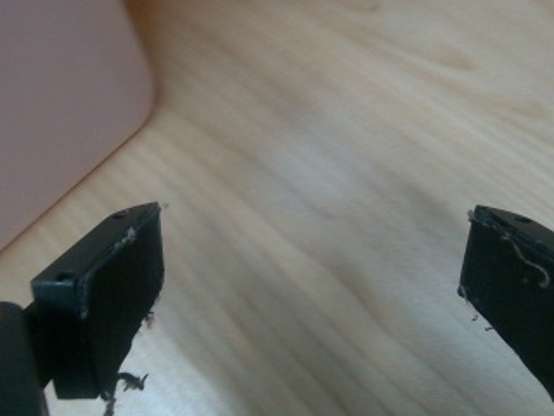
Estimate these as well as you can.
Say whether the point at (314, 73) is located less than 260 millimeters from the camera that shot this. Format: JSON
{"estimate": true}
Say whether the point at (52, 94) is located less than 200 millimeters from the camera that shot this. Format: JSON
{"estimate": true}
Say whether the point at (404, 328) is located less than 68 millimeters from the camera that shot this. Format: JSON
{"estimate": false}
